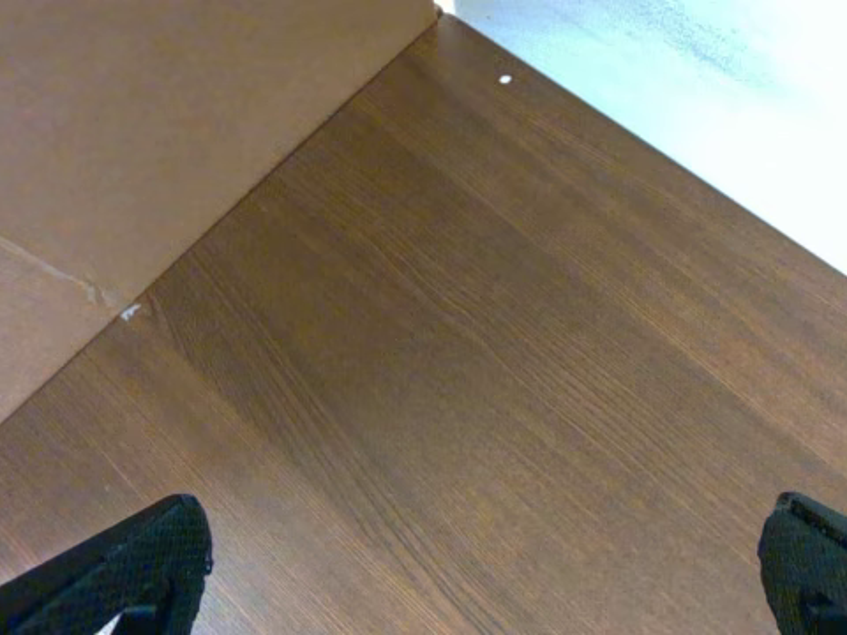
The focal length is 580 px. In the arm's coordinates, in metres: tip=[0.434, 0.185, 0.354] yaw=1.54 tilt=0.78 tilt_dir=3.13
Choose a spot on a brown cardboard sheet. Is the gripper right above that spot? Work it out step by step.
Brown cardboard sheet: at (119, 108)
Spot straight below the gripper: (505, 515)
Offset right in the image ≈ -0.266 m
Offset up in the image ≈ 0.264 m
Image right, in the arm's axes = (cos(yaw), sin(yaw)) = (cos(1.54), sin(1.54)) = (0.031, 1.000)
Image up, in the arm's axes = (-sin(yaw), cos(yaw)) = (-1.000, 0.031)
Move = offset right × image right + offset up × image up = -0.266 × (0.031, 1.000) + 0.264 × (-1.000, 0.031) = (-0.272, -0.258) m
Goal = tip + move = (0.434, 0.185) + (-0.272, -0.258) = (0.162, -0.073) m
Distance to move = √((-0.272)² + (-0.258)²) = 0.375 m
Lined up (within 0.02 m)? 0.375 ≥ 0.02, so no
